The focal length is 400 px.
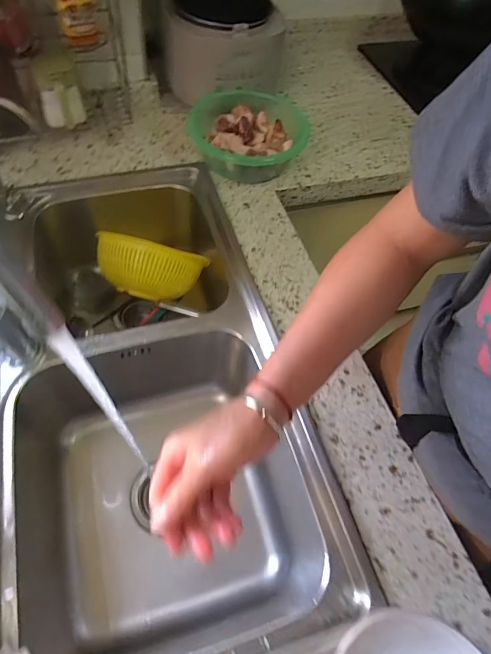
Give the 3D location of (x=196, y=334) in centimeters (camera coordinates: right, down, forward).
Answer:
(-7.7, 0.8, 60.3)

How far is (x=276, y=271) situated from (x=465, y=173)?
1.326 ft

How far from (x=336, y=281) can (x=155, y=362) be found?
0.352m

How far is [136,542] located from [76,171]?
25.94 inches

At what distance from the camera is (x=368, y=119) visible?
3.029 feet

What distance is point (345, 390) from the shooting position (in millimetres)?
562

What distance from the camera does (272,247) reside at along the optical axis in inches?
26.85

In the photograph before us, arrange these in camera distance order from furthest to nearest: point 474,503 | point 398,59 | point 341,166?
point 398,59 → point 341,166 → point 474,503

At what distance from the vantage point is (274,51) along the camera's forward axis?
771mm

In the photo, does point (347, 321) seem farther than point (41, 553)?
No

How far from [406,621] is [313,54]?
1.199 m

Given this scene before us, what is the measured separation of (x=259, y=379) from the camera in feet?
1.121

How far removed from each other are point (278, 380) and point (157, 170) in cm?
56.2

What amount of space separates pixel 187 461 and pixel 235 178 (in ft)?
1.903

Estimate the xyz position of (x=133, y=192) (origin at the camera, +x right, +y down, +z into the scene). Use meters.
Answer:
(-0.216, -0.259, 0.739)

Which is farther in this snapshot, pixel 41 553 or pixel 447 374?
pixel 41 553

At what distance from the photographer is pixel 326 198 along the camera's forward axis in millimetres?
823

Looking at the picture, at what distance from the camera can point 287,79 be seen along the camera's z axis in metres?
0.979

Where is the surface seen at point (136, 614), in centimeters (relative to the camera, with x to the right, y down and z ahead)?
(-15.4, 39.3, 56.2)

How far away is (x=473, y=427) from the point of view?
0.352 meters

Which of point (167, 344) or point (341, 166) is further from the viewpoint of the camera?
point (341, 166)

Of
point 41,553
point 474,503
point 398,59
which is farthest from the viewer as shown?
point 398,59

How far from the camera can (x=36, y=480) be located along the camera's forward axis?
59.2 centimetres
